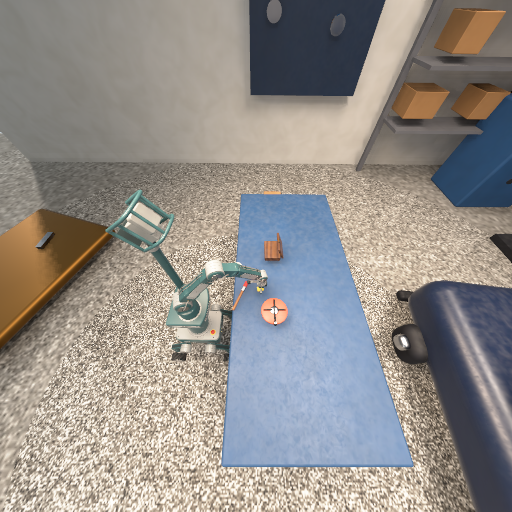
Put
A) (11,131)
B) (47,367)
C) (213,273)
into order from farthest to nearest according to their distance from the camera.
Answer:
(11,131)
(47,367)
(213,273)

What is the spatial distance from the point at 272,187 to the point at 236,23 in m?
2.146

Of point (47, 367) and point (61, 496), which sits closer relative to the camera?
point (61, 496)

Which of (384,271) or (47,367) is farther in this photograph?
(384,271)

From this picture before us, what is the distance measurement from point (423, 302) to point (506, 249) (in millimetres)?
2291

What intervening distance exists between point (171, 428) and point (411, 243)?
366.3 centimetres

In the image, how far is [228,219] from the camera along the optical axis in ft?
10.080

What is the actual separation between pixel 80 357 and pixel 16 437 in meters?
0.635

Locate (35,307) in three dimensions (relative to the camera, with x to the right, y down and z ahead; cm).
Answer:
(-233.7, 54.6, 200.6)

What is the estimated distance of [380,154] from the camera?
3.881m

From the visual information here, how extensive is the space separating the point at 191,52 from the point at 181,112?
0.811m

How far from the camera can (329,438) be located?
97.6cm

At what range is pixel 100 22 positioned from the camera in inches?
97.81

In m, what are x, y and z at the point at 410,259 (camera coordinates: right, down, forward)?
(2.162, 0.049, 2.648)

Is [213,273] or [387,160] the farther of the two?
[387,160]

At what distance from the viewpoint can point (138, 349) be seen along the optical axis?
197.4 cm

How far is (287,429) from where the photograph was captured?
0.994 m

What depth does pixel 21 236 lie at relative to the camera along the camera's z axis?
2500 mm

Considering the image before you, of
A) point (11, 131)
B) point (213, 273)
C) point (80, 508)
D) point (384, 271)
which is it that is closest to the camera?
point (213, 273)

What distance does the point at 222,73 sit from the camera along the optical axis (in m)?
2.885

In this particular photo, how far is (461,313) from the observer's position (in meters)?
1.502

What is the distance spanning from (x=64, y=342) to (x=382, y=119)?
534.0 centimetres

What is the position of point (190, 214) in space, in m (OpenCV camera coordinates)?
(-1.084, -0.687, 3.133)
